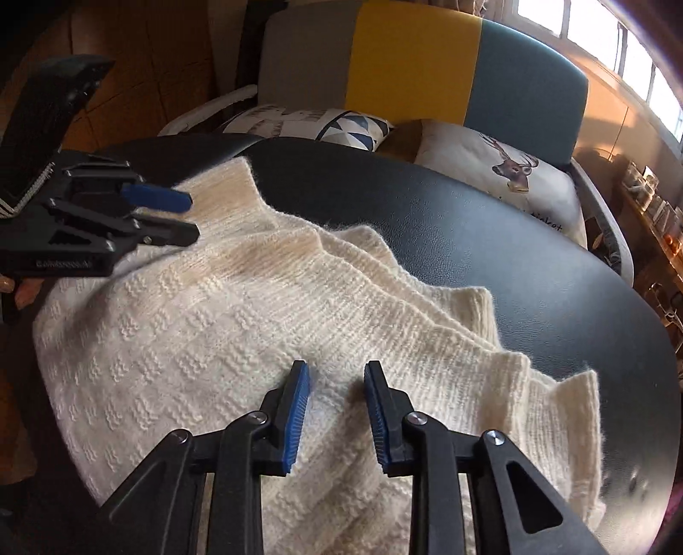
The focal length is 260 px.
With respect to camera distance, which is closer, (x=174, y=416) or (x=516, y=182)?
(x=174, y=416)

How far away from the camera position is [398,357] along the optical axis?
142 millimetres

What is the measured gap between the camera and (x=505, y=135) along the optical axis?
0.544m

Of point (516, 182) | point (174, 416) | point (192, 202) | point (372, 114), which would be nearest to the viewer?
point (174, 416)

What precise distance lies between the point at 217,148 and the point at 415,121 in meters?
0.602

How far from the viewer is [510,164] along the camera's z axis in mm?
471

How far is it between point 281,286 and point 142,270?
0.106 metres

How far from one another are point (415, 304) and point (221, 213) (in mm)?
167

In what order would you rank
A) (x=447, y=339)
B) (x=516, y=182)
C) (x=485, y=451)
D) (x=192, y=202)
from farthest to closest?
(x=516, y=182) → (x=192, y=202) → (x=447, y=339) → (x=485, y=451)

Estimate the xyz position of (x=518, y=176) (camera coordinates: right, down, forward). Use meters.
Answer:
(0.432, -0.292, 0.463)

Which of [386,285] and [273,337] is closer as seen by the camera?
[273,337]

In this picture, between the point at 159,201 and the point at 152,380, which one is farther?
the point at 159,201

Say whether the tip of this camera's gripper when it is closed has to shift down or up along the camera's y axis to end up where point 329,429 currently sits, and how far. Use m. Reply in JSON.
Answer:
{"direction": "down", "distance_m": 0.025}

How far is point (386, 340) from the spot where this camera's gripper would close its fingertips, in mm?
36

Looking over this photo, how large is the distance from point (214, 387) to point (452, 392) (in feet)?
0.421

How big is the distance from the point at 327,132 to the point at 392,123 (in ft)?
0.889

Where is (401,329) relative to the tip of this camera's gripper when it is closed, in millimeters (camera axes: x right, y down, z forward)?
(37, -18, 23)

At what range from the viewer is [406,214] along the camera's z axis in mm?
251

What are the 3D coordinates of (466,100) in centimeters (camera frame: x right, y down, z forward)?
(37.9, -57.5, 52.7)

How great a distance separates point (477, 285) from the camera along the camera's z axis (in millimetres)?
203

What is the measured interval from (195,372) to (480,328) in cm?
17.7

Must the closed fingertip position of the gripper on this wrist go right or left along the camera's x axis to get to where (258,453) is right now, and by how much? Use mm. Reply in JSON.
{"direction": "left", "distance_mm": 24}

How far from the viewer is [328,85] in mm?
652

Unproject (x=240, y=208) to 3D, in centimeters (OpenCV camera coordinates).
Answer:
(-8.0, -7.6, 20.3)

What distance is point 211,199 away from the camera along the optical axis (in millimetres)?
189

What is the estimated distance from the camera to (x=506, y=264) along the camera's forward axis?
220mm

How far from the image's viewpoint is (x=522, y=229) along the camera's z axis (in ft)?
0.828
